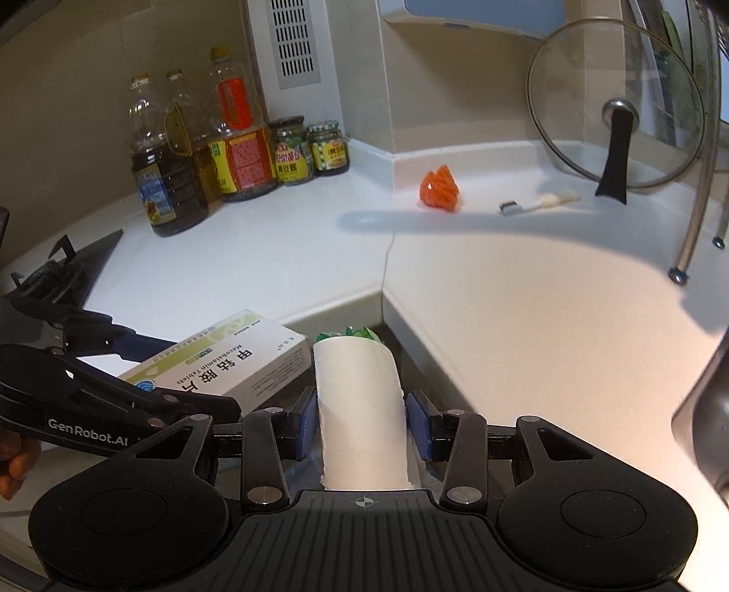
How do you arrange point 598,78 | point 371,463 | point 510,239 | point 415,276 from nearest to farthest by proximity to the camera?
point 371,463
point 415,276
point 510,239
point 598,78

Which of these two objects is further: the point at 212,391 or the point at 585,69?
the point at 585,69

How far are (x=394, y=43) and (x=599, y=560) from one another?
20.33 inches

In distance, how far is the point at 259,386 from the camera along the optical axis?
0.647ft

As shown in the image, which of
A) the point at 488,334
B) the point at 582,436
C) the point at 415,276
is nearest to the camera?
the point at 582,436

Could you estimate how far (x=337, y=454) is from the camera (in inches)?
4.53

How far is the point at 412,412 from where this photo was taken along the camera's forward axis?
0.407ft

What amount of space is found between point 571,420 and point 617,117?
0.474 metres

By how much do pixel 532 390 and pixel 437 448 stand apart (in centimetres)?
13.7

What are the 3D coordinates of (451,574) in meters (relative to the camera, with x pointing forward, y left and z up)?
(0.039, -0.013, -0.038)

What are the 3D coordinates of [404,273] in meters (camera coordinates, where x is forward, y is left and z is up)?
(0.318, -0.040, 0.039)

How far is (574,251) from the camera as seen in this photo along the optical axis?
0.319 metres

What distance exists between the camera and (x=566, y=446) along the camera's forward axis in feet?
0.231

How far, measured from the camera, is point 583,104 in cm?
49.4

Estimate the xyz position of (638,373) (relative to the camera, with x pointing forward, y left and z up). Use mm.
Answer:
(190, -206, -43)

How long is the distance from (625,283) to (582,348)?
127 millimetres

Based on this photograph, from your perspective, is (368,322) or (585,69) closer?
(368,322)

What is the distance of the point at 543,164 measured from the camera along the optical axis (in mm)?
537

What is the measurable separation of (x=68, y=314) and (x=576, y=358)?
0.353 m

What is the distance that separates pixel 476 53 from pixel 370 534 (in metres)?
0.583

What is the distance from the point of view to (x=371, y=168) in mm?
524

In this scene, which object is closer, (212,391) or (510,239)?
(212,391)

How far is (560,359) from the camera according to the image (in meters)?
0.215
